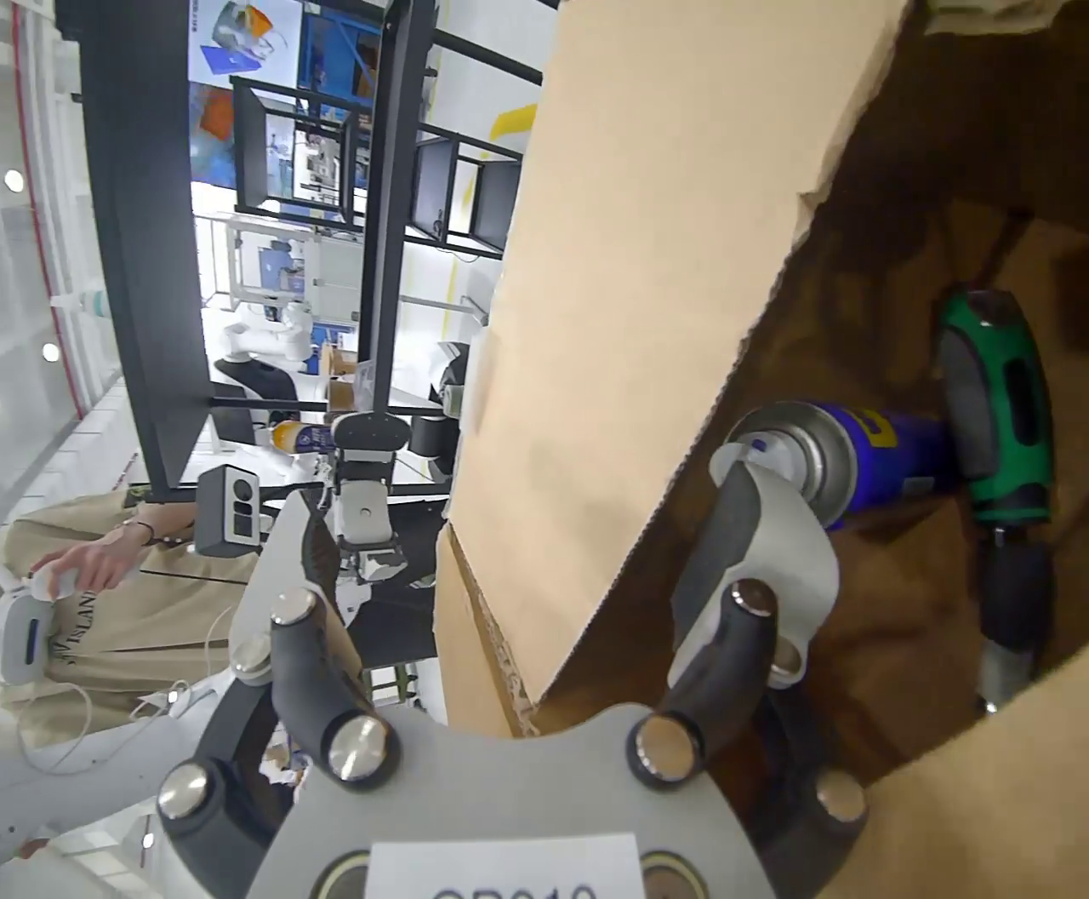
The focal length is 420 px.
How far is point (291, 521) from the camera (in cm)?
10.2
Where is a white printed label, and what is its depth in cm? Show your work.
Location: (580, 866)
Edge pixels: (369, 866), (640, 866)
Size in the image = 640 − 369 = 271 px
True size ≈ 3.6 cm
Distance = focal length × true size / size in the image = 420 × 3.6 / 271 = 5.6 cm
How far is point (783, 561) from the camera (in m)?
0.08
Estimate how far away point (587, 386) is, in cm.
12.7
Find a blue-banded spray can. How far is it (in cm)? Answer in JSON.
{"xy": [852, 460], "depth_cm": 12.0}
